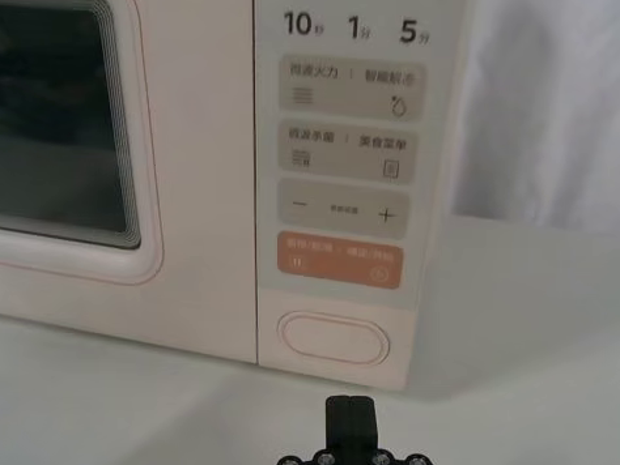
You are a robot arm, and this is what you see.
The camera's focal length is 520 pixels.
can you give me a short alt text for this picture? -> a pale pink microwave with a chinese-labelled control panel sits on a white surface, with a black gripper tip in front.
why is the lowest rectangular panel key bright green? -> it isn't green, it's orange
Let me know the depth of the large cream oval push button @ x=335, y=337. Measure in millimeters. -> 263 mm
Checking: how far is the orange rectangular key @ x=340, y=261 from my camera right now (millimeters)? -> 241 mm
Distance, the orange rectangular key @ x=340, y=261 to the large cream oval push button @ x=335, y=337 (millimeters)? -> 45 mm
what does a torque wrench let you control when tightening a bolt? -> how much twisting force you apply
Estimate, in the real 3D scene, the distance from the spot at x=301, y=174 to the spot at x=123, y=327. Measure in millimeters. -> 149 mm
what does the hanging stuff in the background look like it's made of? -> white fabric
